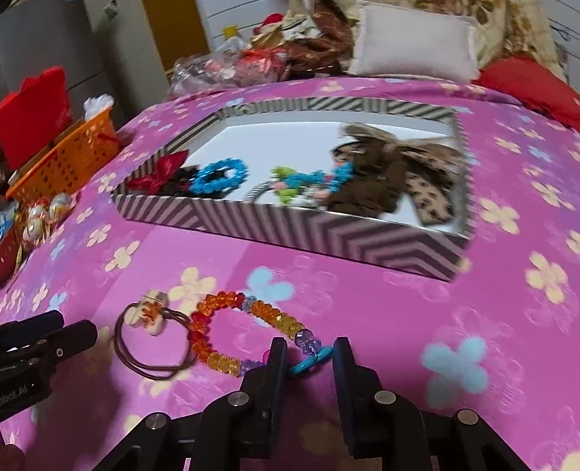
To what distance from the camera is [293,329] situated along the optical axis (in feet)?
0.444

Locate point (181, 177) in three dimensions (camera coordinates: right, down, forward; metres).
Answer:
(-0.110, -0.062, 0.257)

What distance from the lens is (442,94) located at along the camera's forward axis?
1.265ft

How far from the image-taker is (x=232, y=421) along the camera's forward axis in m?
0.062

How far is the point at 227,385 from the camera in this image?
0.121 meters

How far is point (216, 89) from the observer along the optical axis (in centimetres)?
77.5

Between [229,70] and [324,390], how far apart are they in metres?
1.030

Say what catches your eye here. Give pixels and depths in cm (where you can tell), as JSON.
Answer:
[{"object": "beaded bracelet", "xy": [231, 330]}, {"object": "leopard-print bow", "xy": [416, 175], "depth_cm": 18.5}, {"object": "blue scrunchie", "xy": [220, 175], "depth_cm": 25.9}, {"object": "striped box", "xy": [302, 233], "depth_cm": 16.3}]

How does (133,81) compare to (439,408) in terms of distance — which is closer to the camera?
(439,408)

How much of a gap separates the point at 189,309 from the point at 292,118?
290 mm

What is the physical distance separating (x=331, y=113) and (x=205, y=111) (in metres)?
0.378

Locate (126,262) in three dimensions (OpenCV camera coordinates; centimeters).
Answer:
(-15.1, 1.9, 21.8)

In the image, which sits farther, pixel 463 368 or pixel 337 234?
pixel 337 234

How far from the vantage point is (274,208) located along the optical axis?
0.512 ft

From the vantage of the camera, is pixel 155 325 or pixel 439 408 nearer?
pixel 439 408

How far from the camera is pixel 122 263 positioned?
21.8 cm

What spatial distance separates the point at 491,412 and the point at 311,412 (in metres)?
0.088

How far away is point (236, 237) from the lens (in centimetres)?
20.2
